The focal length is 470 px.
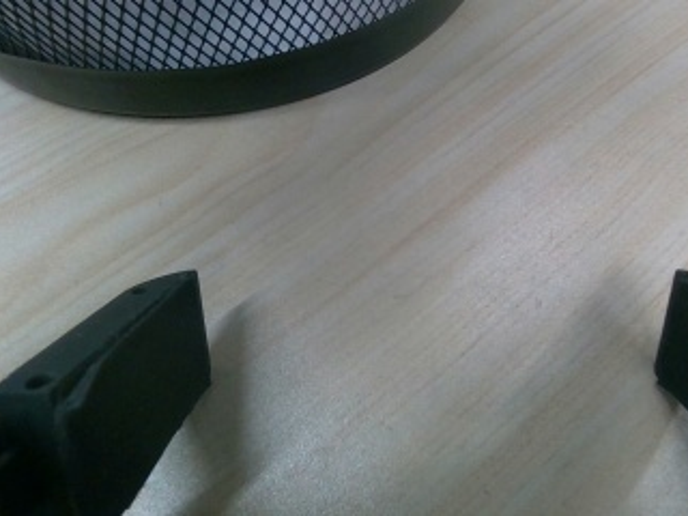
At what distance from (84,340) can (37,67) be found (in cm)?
11.0

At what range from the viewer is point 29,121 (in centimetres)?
15.2

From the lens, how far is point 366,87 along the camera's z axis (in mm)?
147

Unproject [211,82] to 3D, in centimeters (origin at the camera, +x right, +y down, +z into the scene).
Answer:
(-3.6, -4.9, 13.3)

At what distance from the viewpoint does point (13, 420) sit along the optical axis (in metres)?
0.054

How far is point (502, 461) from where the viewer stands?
0.317 feet

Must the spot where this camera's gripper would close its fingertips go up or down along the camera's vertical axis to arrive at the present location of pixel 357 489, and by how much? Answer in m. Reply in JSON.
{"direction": "down", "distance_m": 0.040}

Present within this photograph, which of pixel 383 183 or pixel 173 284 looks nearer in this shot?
pixel 173 284

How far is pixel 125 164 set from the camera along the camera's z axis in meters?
0.141

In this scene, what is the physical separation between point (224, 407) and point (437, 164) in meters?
0.084

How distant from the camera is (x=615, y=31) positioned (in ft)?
0.493

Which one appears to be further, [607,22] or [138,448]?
[607,22]

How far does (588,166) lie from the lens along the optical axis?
127 mm

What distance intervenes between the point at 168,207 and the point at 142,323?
0.229ft

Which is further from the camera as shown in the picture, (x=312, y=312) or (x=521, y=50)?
(x=521, y=50)

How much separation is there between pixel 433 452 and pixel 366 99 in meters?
0.103

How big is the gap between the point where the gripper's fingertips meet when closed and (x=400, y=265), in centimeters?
0.9

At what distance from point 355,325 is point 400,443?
0.028 metres

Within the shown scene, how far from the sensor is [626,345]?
10.4cm

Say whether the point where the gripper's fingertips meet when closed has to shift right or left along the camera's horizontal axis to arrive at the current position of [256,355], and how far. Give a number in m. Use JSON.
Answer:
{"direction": "left", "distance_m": 0.040}

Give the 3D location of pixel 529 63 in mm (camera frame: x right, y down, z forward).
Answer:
(61, -63, 147)

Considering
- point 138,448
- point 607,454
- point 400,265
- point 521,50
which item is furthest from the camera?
point 521,50

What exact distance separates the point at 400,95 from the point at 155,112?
0.074 metres

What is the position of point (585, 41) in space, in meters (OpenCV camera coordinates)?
(0.081, -0.073, 0.149)

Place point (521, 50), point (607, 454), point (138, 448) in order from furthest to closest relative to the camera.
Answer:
point (521, 50) → point (607, 454) → point (138, 448)

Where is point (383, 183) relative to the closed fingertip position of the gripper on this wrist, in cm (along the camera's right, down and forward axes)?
(-0.8, -2.8, 1.8)

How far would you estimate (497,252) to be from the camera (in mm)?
117
